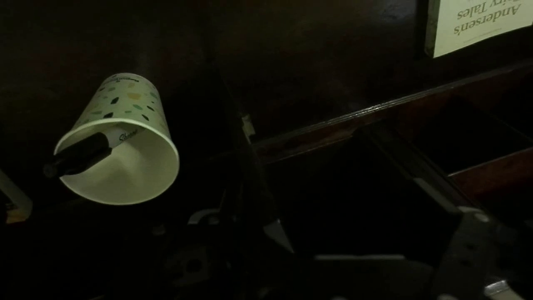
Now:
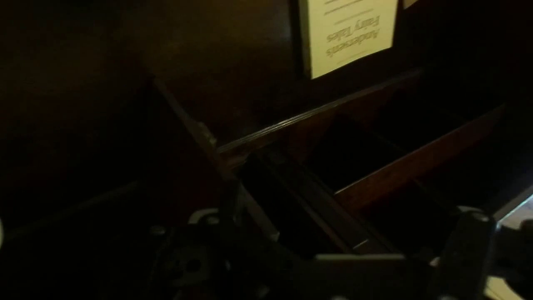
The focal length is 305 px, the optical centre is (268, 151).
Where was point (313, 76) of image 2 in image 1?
[435, 54]
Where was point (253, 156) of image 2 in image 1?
[360, 132]
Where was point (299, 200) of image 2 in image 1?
[407, 178]
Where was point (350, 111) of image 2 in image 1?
[468, 94]
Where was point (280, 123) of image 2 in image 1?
[390, 102]
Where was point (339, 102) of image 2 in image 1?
[458, 84]
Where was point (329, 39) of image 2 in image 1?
[459, 16]
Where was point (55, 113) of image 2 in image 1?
[205, 80]
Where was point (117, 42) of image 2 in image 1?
[260, 20]
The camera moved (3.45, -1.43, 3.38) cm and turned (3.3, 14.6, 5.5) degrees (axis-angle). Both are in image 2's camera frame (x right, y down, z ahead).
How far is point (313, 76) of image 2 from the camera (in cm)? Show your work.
Same point in image 1: (435, 54)
Lens distortion: small
With the camera's turn undone = (435, 54) rotated by (-3.3, -14.6, -5.5) degrees = (335, 71)
Shift in x = 335 - 313 = 22 px
Pixels from centre = 335 - 268 = 67 px
Depth = (focal length × move right - pixels from centre × move ahead) / shift = (305 × 3.45 - 67 × 3.38) / 22 = (1052.25 - 226.46) / 22 = 825.79 / 22 = 37.5 cm
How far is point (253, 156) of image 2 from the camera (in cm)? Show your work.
Same point in image 1: (360, 132)
Lens distortion: small
With the camera's turn undone = (360, 132) rotated by (-3.3, -14.6, -5.5) degrees = (278, 145)
Shift in x = 278 - 253 = 25 px
Pixels from centre = 278 - 268 = 10 px
Depth = (focal length × move right - pixels from centre × move ahead) / shift = (305 × 3.45 - 10 × 3.38) / 25 = (1052.25 - 33.8) / 25 = 1018.45 / 25 = 40.7 cm
